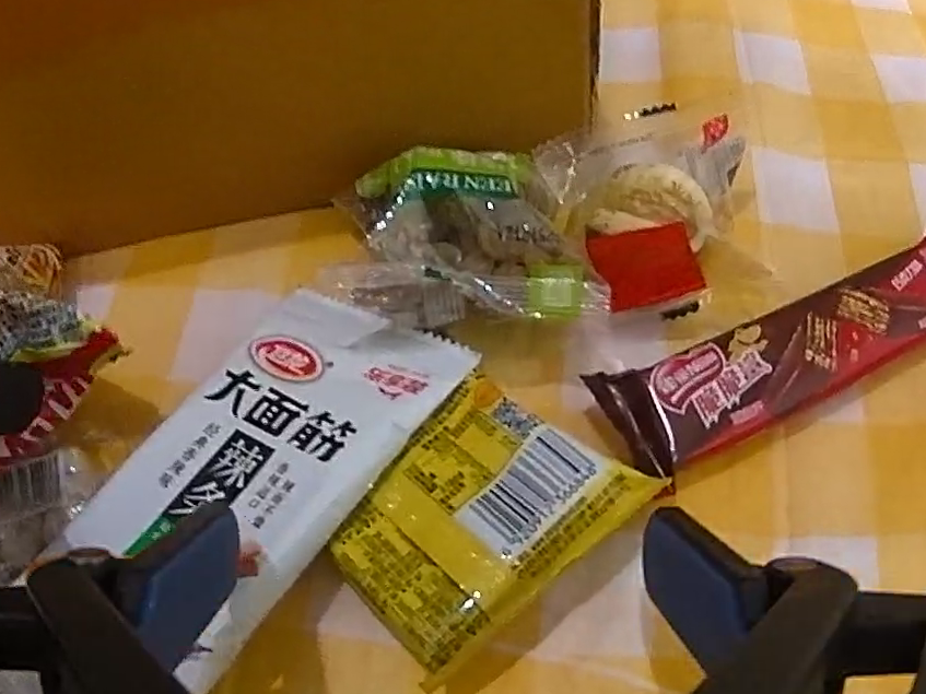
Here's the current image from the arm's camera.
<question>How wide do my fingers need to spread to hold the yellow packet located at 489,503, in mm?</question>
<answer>approx. 57 millimetres</answer>
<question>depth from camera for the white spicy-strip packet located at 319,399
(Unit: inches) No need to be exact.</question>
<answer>approx. 8 inches</answer>
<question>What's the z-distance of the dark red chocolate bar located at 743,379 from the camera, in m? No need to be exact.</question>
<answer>approx. 0.19 metres</answer>
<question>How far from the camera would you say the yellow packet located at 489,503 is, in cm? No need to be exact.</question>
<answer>approx. 18 centimetres</answer>
